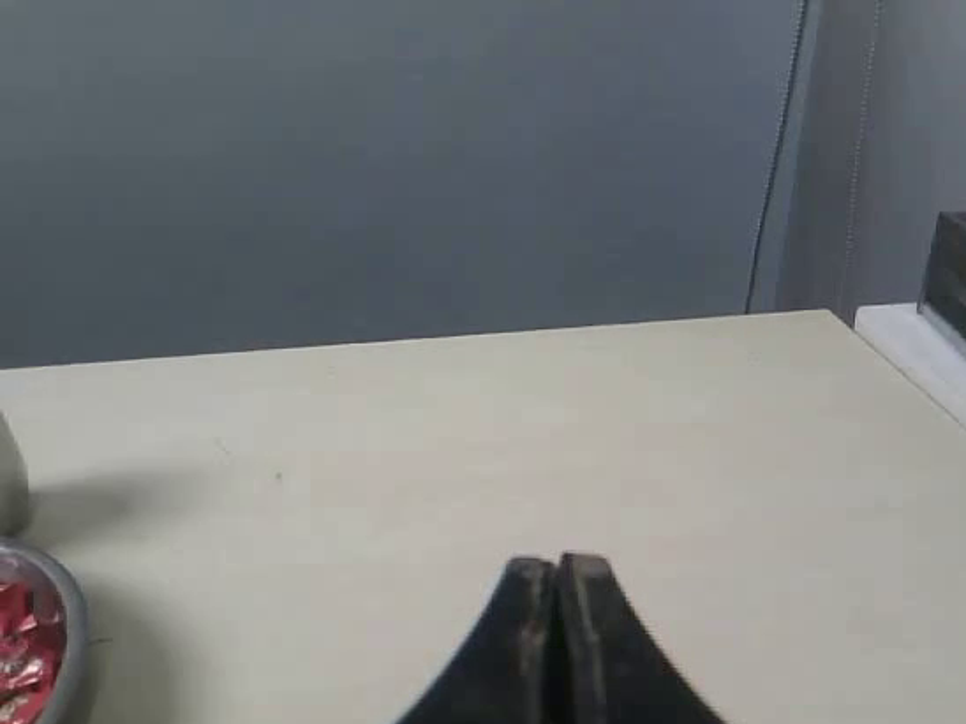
How far would my fingertips travel in a straight line to get to the bowl located at (37, 573)? (Unit: meters) Digits only. -> 0.377
